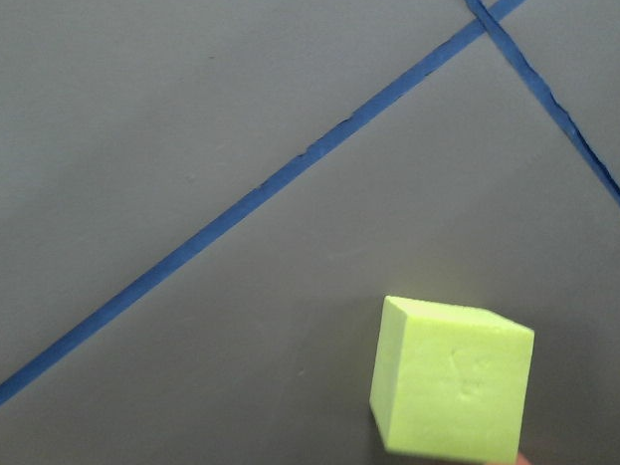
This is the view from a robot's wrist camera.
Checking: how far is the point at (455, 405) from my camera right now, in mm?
Roughly 209 mm
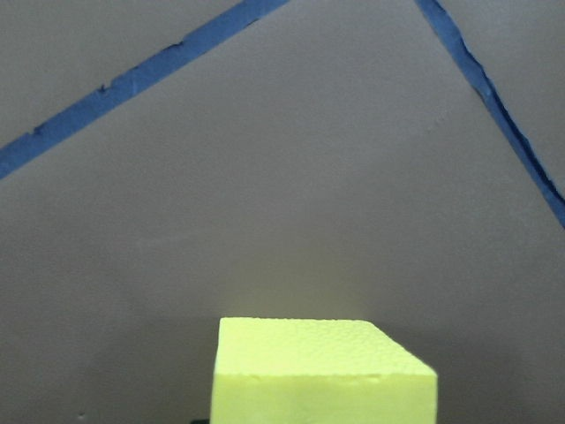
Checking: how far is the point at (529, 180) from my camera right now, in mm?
Roughly 178 mm
